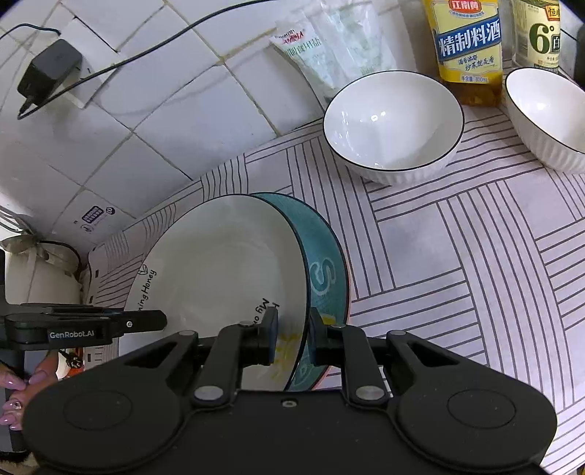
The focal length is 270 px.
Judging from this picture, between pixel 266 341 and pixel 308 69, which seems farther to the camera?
pixel 308 69

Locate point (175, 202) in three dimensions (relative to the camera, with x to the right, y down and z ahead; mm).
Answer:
(-171, -78, 380)

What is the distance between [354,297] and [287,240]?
0.272 ft

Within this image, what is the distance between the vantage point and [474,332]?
6.17 inches

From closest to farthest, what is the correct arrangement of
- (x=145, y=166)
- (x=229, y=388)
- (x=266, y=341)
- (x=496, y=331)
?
(x=229, y=388) → (x=266, y=341) → (x=496, y=331) → (x=145, y=166)

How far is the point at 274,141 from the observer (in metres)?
0.326

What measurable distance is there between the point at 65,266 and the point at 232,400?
2.103 feet

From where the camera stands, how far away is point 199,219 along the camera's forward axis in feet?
0.709

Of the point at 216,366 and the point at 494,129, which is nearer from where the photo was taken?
the point at 216,366

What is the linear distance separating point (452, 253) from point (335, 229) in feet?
0.346

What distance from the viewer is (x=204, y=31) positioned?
0.196m

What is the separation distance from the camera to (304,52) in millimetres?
202

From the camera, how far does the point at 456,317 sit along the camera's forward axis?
168 mm

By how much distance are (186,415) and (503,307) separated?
0.678ft

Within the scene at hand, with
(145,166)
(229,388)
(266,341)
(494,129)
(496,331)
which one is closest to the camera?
(229,388)

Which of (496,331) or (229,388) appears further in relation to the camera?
(496,331)

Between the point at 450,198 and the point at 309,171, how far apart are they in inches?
5.79

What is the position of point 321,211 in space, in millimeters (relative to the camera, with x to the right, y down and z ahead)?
(32, -41, 256)

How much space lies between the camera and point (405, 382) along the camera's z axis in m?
0.067

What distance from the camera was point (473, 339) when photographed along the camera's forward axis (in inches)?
6.10

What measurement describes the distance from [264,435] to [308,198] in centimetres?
24.3

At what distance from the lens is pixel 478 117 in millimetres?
208

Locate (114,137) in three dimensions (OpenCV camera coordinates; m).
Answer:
(-0.234, -0.156, 0.285)
